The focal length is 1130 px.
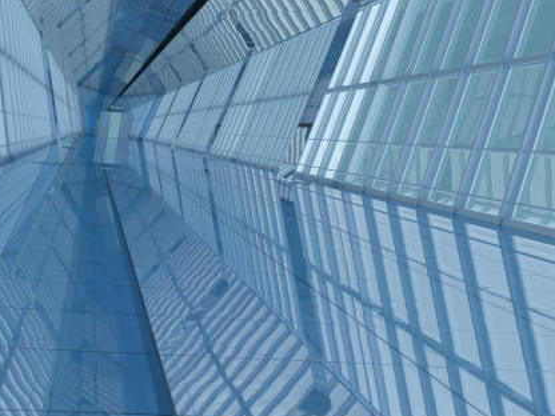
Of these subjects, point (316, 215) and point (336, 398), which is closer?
point (336, 398)

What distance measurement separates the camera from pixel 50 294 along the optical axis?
613 centimetres

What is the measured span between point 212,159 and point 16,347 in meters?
39.9

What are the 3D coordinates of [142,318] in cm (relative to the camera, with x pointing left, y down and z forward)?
(59, 44, 560)

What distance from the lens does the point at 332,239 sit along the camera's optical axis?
35.9 ft

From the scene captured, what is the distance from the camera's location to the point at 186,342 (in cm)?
507

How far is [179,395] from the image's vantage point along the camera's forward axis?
13.4 feet

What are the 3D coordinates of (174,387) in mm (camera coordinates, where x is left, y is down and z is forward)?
(326, 538, 4203)

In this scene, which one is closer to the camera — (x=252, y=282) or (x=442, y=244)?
(x=252, y=282)

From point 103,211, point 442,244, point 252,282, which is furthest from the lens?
point 103,211

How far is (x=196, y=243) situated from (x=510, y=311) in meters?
3.29

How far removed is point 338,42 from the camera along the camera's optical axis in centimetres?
2685

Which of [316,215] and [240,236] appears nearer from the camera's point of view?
[240,236]

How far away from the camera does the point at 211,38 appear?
37.5 m

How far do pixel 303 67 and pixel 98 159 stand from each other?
28.1 ft

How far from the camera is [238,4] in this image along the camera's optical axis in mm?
26474

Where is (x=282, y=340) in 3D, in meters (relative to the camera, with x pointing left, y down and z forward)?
(-0.03, 0.52, 5.28)

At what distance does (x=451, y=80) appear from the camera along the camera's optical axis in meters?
35.9

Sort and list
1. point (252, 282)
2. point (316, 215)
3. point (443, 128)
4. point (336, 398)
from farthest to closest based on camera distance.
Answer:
1. point (443, 128)
2. point (316, 215)
3. point (252, 282)
4. point (336, 398)

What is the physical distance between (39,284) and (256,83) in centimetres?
3863

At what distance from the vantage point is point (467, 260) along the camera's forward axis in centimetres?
986

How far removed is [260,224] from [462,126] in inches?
913

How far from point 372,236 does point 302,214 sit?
2.87 metres
